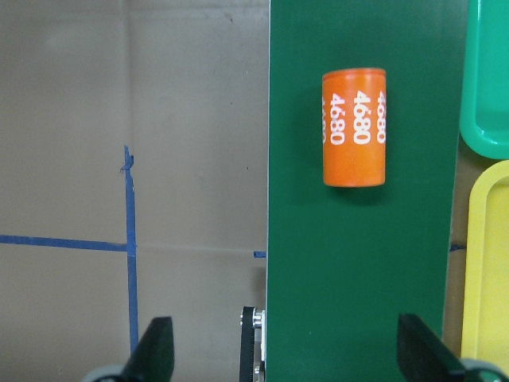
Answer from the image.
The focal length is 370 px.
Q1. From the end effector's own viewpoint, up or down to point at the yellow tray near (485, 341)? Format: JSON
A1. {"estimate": "down"}

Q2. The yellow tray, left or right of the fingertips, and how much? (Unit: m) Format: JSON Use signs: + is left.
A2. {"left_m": -0.219}

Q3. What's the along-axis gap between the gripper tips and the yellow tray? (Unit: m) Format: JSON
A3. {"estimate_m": 0.199}

